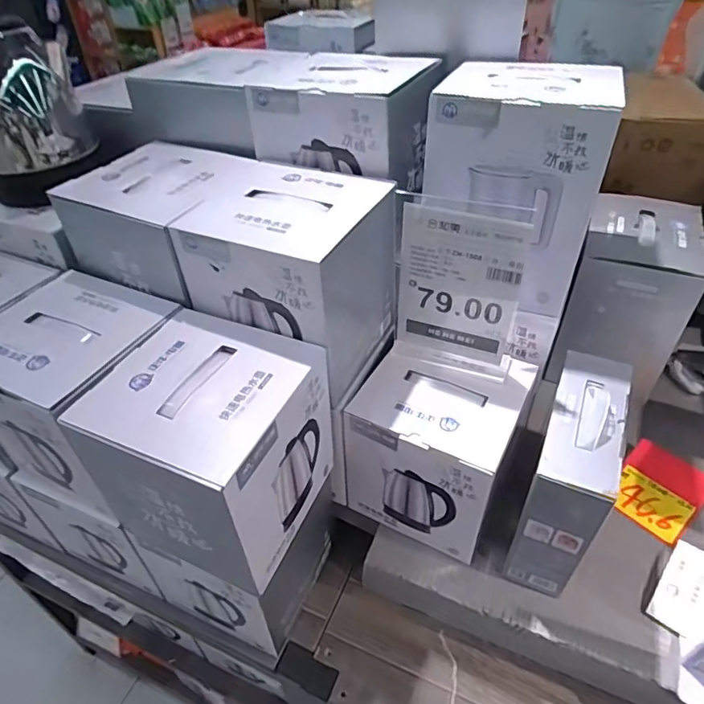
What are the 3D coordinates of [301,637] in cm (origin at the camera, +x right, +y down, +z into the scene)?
(-6.9, 39.4, 69.8)

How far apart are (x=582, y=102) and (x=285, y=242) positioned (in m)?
0.320

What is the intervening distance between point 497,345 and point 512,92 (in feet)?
0.913

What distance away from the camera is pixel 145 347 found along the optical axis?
537mm

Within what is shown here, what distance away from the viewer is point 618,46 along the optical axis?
1.007m

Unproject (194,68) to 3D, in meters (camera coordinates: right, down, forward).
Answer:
(-0.216, -0.389, 0.694)

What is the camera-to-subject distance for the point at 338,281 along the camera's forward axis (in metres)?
0.513

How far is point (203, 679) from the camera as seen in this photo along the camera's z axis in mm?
1021

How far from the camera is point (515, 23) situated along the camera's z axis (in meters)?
0.643

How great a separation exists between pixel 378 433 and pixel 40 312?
41.7 cm

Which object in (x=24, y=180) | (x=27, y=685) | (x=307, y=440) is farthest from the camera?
(x=27, y=685)

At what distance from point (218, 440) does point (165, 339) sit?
0.162 meters

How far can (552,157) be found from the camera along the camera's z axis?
531 mm

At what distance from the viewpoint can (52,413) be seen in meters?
0.474

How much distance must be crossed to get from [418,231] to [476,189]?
0.092 metres

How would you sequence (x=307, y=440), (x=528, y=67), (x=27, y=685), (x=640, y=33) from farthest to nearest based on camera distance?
(x=27, y=685) → (x=640, y=33) → (x=528, y=67) → (x=307, y=440)

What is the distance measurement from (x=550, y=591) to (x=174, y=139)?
31.05 inches

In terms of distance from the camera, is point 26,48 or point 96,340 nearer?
point 96,340

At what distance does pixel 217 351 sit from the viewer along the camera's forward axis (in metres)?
0.528

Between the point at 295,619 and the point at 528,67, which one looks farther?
the point at 295,619

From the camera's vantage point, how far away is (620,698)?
63.1cm

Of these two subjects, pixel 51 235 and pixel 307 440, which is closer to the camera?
pixel 307 440

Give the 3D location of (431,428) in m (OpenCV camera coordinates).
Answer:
(0.091, 0.088, 0.579)
